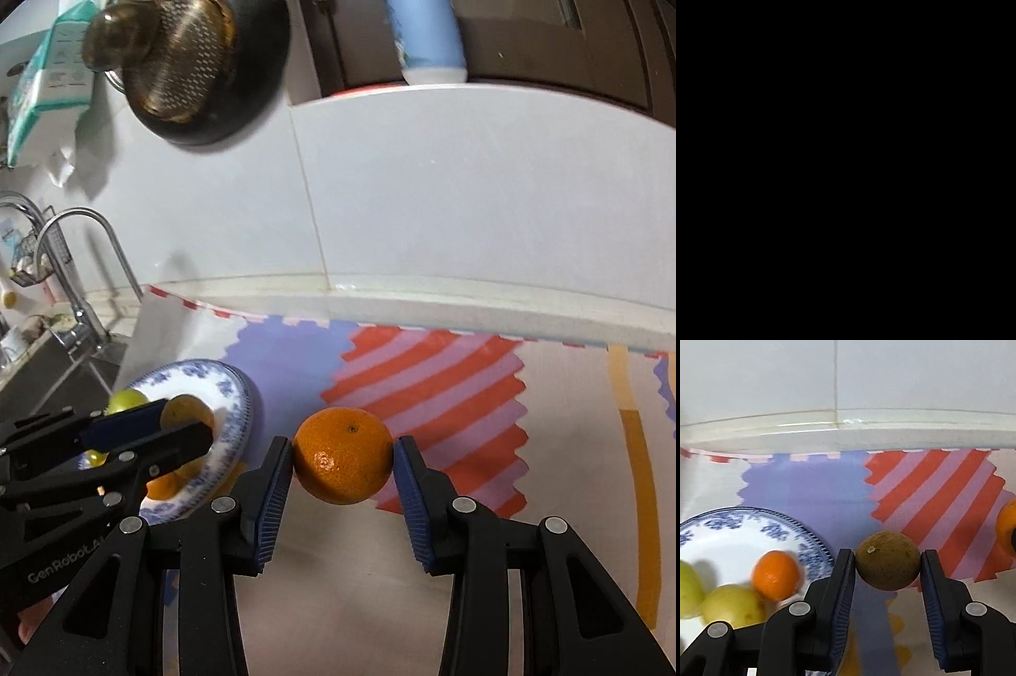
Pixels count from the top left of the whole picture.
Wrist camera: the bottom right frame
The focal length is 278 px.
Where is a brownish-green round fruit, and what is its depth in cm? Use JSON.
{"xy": [887, 560], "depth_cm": 11.5}
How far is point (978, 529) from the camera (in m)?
0.28
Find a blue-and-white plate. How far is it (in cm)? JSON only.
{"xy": [727, 528], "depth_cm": 24.5}
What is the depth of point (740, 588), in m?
0.17
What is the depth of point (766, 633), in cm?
6.7
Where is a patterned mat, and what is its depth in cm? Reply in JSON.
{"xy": [936, 477], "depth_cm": 34.2}
